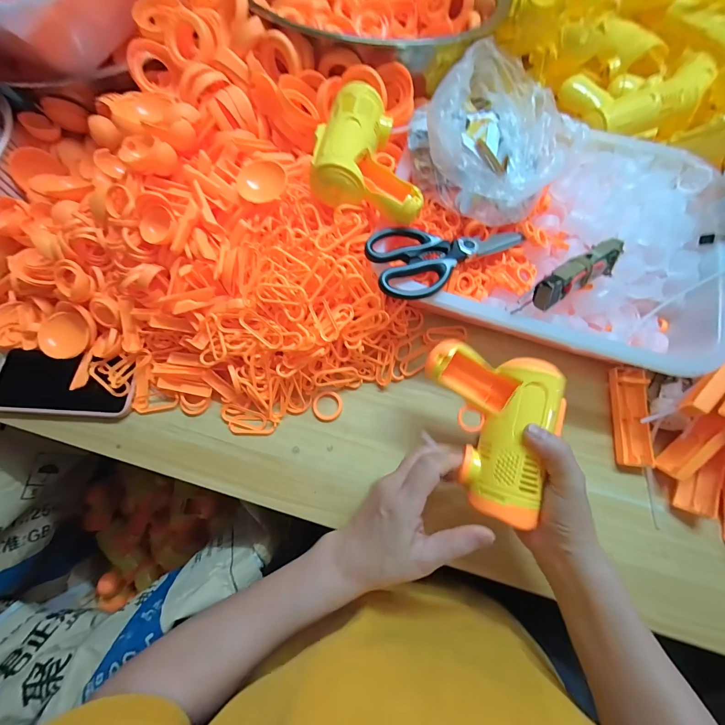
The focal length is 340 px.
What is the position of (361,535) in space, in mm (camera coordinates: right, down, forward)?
(-1, 144, 281)

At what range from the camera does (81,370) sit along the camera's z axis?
0.396 m

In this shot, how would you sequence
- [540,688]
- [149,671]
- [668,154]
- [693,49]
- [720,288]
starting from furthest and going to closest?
1. [693,49]
2. [668,154]
3. [720,288]
4. [149,671]
5. [540,688]

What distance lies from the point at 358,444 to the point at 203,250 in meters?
0.273

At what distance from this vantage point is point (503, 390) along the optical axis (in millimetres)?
309

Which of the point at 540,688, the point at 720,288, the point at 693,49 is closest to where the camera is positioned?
the point at 540,688

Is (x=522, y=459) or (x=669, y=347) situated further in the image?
(x=669, y=347)

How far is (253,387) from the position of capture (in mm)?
378

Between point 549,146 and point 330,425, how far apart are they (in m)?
0.390

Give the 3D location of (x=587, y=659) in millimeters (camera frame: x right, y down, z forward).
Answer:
(187, 247, 280)

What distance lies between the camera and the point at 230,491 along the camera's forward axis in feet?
1.251

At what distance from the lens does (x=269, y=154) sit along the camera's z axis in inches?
15.95

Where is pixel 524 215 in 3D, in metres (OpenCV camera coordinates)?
(0.185, -0.168, 0.384)

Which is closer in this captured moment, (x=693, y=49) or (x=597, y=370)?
(x=597, y=370)

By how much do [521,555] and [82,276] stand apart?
56.2 cm

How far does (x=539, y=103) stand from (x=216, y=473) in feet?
1.803

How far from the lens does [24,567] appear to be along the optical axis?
523 millimetres

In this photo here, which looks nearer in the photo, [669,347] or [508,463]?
[508,463]

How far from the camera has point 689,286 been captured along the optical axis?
37.3 centimetres

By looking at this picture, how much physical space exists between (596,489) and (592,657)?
163 mm

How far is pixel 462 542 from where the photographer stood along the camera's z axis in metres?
0.261

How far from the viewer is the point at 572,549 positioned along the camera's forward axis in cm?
26.4

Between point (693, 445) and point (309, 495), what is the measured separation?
1.349 feet
